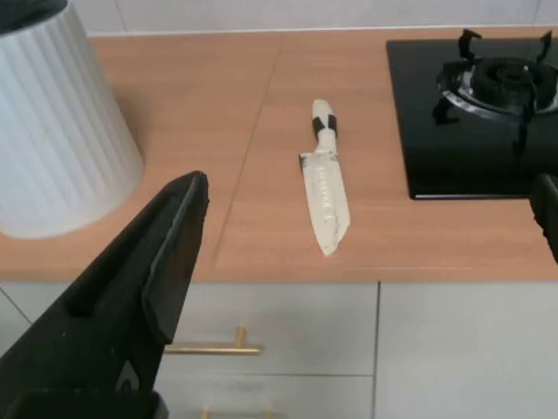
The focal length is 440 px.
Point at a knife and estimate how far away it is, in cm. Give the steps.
Pixel: (324, 195)
Edges: (302, 180), (342, 174)
Size in pixels = sqrt((342 - 302)^2 + (180 - 174)^2) = 40 px
Actual size: about 4.4 cm
Distance = focal length * actual size / size in pixels = 440 * 4.4 / 40 = 48.4 cm
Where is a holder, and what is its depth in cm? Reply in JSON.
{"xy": [23, 107], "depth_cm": 36.2}
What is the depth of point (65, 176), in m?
0.410
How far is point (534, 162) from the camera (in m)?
0.503
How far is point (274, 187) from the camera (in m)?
0.485
